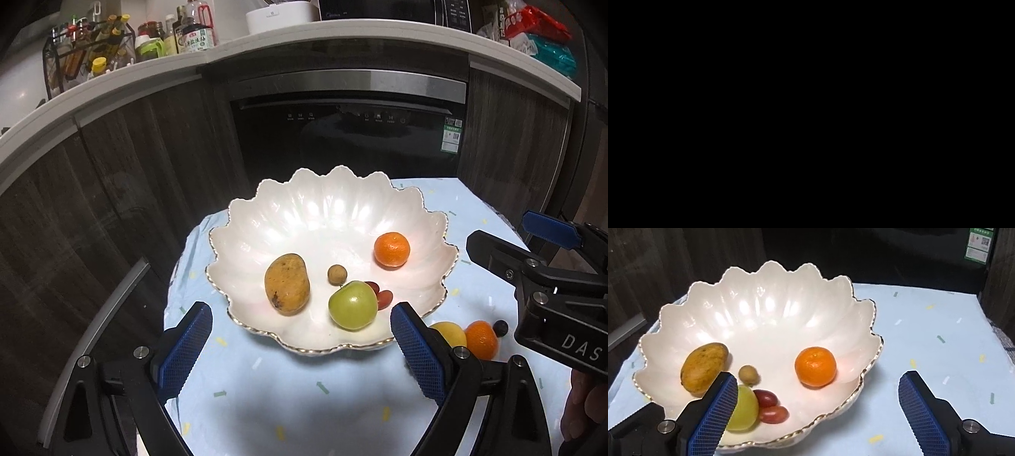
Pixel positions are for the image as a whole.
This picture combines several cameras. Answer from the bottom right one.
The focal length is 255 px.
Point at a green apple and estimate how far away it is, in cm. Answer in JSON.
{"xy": [744, 410], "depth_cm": 21.2}
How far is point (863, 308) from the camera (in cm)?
29.1
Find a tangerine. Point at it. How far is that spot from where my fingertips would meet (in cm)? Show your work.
Where the fingertips would meet: pixel (819, 375), depth ≈ 12.9 cm
Tangerine: pixel (816, 367), depth ≈ 25.4 cm
Ahead = object depth − fingertip depth = 25.4 − 12.9 = 12.5 cm
Right of the fingertips ≈ -0.2 cm
Down from the fingertips ≈ 2.6 cm
Distance = √(ahead² + right² + down²) = √(12.5² + (-0.2)² + 2.6²) = 12.8 cm
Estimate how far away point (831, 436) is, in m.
0.227
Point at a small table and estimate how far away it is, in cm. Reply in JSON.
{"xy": [938, 351], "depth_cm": 29.9}
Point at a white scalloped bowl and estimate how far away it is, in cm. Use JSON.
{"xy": [764, 310], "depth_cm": 36.6}
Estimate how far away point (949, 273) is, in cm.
44.5
